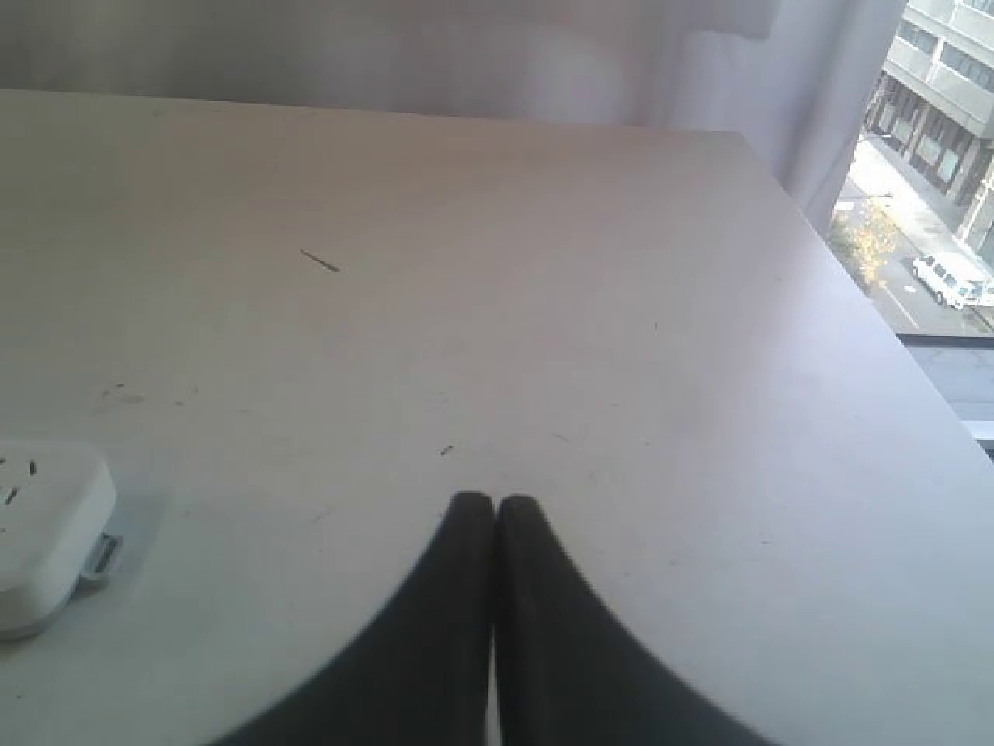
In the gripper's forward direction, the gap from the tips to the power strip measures 14.8 centimeters.
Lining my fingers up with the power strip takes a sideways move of 15.9 centimeters to the left.
